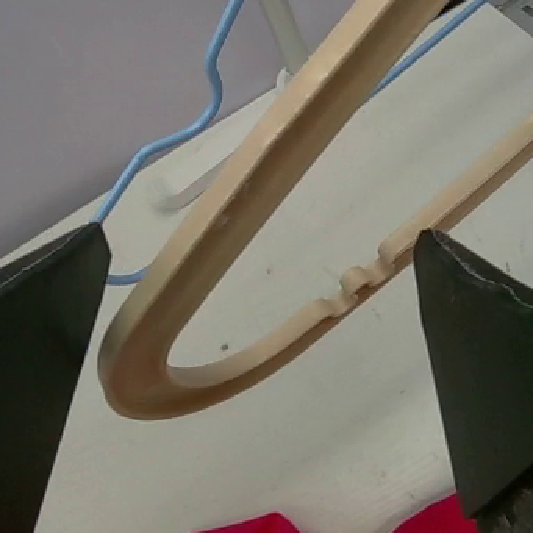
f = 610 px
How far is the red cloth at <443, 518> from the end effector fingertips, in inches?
12.7 in.
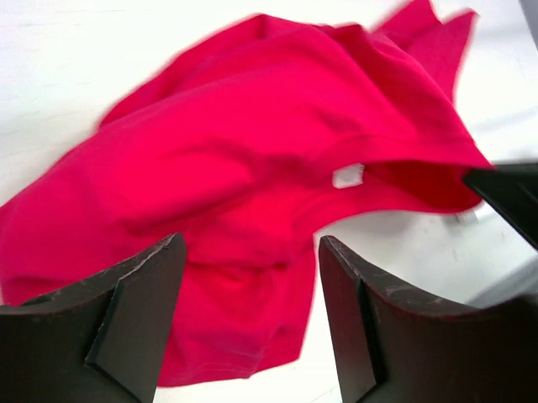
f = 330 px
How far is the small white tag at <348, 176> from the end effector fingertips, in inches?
6.3 in.
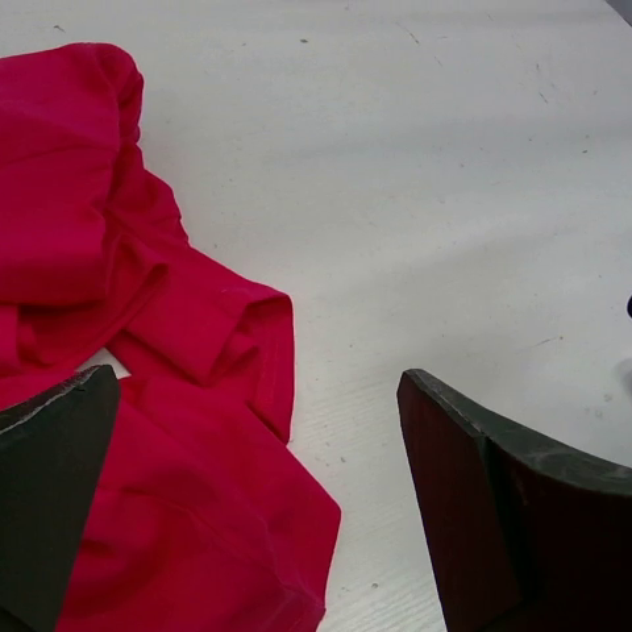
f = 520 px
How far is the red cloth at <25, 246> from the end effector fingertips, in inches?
6.5 in.
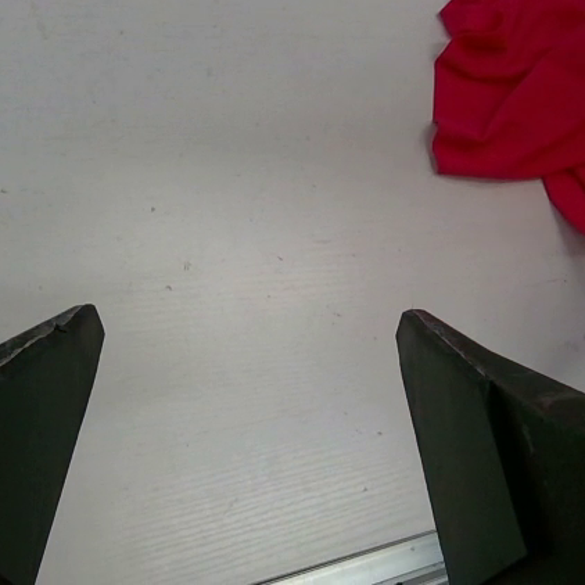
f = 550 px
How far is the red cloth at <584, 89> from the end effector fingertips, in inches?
17.1 in.
